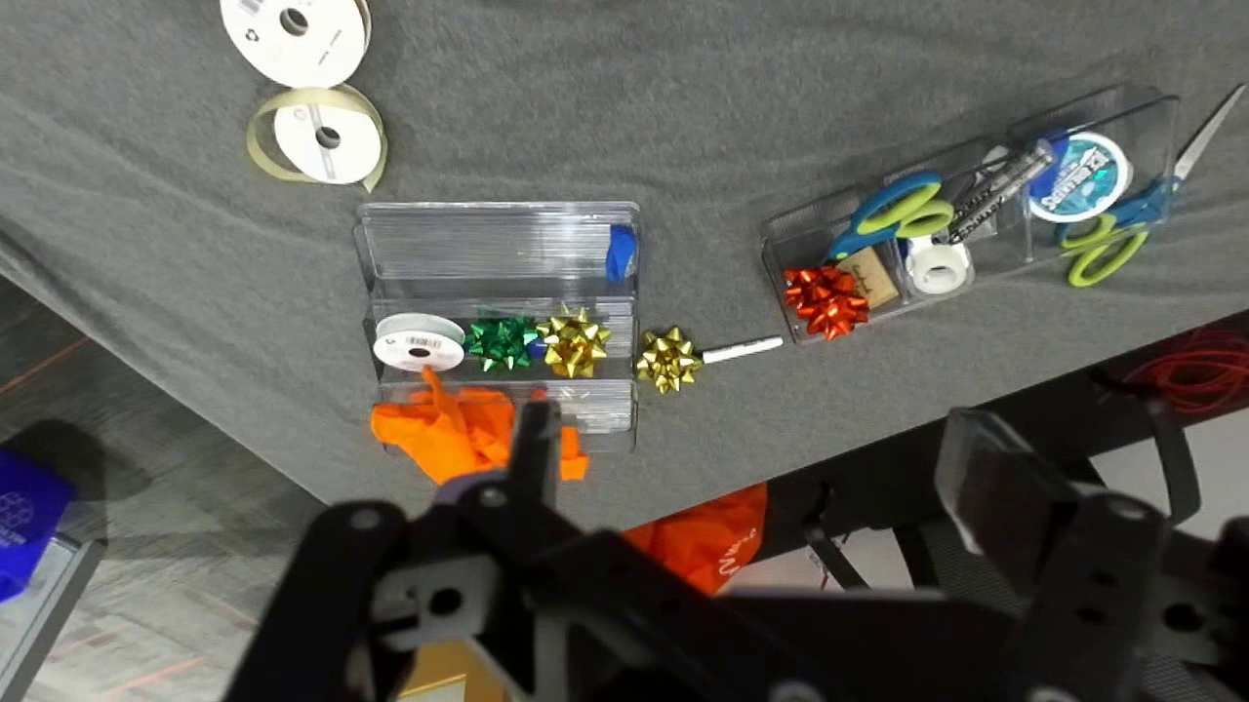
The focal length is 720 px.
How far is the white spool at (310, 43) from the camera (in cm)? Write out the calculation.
True size ~ 9.7 cm
Opposite edges: (234, 43), (368, 43)
Apparent size = 368 - 234 = 134 px
Distance from the camera = focal length * true size / apparent size = 720 * 9.7 / 134 = 52.1 cm
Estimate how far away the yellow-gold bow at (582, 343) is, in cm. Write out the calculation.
True size ~ 6.1 cm
Opposite edges: (546, 352), (609, 337)
Apparent size = sqrt((609 - 546)**2 + (352 - 337)**2) = 65 px
Distance from the camera = focal length * true size / apparent size = 720 * 6.1 / 65 = 67.6 cm
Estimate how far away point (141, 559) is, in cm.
220.8
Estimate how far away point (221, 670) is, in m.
2.75
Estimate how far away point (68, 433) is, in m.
1.81
